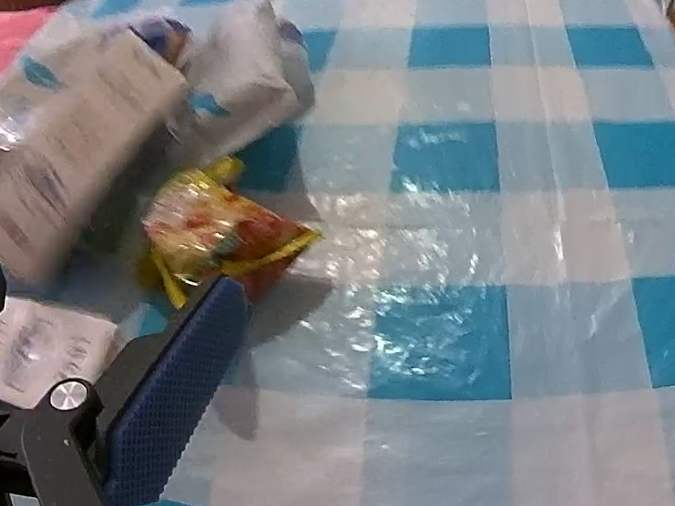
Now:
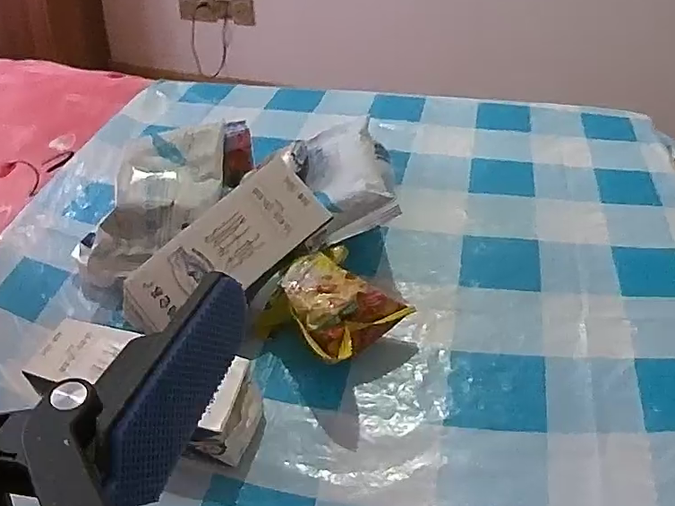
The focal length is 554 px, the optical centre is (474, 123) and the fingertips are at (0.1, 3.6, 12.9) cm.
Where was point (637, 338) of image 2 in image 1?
[635, 248]
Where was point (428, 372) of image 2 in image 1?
[349, 319]
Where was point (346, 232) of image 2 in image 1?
[237, 140]
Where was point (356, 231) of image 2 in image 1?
[250, 137]
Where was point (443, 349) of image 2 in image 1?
[369, 284]
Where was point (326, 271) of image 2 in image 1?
[200, 196]
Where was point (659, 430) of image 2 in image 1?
[672, 384]
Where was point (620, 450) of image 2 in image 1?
[617, 418]
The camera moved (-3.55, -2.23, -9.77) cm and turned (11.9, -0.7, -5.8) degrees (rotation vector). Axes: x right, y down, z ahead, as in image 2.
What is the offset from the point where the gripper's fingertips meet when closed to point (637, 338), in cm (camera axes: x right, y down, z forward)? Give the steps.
In image 1: (635, 248)
Lens distortion: too large to triangulate
Estimated depth ≈ 33.2 cm
Right of the camera ≈ 10.7 cm
Down from the camera ≈ 14.1 cm
From the fingertips = (right, down, depth) - fingertips = (10.7, 14.1, 33.2) - (0.1, 3.6, 12.9) = (10.6, 10.5, 20.3) cm
Between the fingers? no
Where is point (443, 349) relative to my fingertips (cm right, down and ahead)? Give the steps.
In image 1: (369, 284)
Lens distortion: noticeable, but triangulation still works here
With the camera's turn undone = (369, 284) rotated by (-11.9, 0.7, 5.8) degrees = (344, 405)
Shift in x = 344 - 443 = -99 px
Pixels from centre = 344 - 474 = -130 px
Depth = (focal length × move right - pixels from centre × move ahead) / shift = (554 × (-3.55) - (-130) × (-9.77)) / (-99) = (-1966.7 - 1270.1) / (-99) = -3236.8 / (-99) = 32.7 cm
Right of the camera ≈ -1.9 cm
Down from the camera ≈ 14.2 cm
From the fingertips = (right, down, depth) - fingertips = (-1.9, 14.2, 32.7) - (0.1, 3.6, 12.9) = (-2.0, 10.6, 19.8) cm
Between the fingers? no
